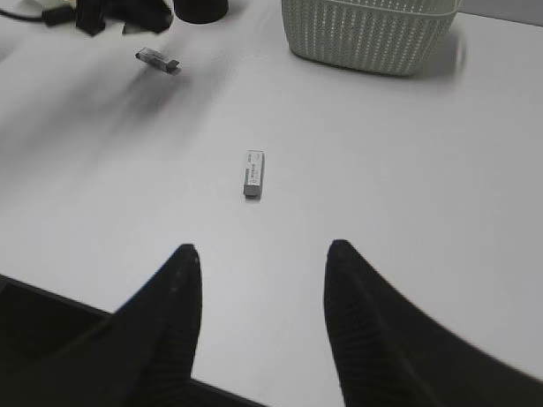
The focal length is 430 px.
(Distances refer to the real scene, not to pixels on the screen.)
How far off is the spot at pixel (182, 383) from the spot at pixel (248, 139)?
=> 371mm
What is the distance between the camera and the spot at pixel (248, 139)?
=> 455mm
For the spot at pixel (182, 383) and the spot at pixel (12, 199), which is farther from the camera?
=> The spot at pixel (12, 199)
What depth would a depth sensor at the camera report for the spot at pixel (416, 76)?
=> 519mm
